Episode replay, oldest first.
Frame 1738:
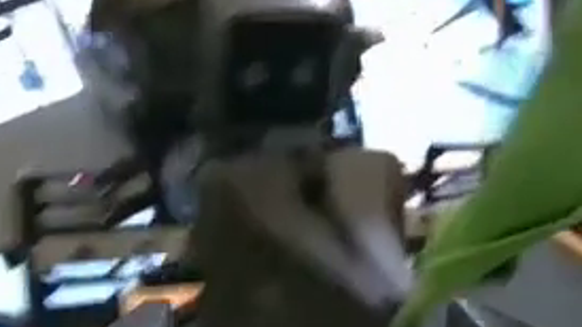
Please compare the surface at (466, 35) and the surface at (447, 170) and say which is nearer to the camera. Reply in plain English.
The surface at (447, 170) is closest.
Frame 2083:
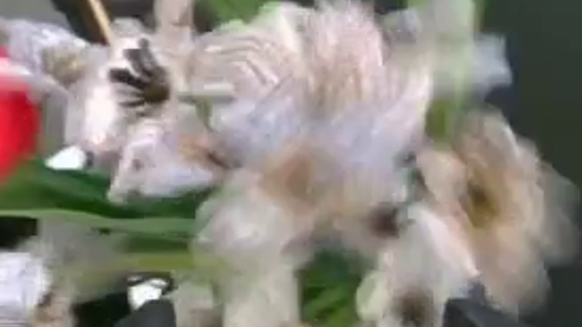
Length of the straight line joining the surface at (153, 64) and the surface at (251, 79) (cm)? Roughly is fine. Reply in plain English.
My estimate is 2 centimetres.
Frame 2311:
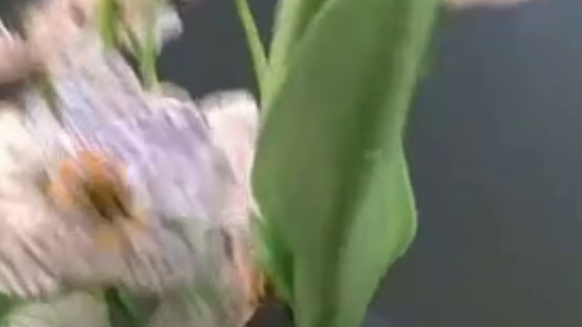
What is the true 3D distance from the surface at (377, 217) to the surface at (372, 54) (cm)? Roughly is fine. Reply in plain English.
That's roughly 2 centimetres.
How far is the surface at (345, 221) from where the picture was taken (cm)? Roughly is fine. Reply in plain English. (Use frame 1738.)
Somewhere near 21 centimetres.
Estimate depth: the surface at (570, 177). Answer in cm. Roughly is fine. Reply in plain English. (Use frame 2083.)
It's 37 centimetres away.
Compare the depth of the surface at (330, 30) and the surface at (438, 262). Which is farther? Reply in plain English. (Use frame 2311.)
The surface at (438, 262) is more distant.
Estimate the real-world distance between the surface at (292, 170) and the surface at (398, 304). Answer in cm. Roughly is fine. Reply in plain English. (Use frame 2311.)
The distance is about 33 centimetres.
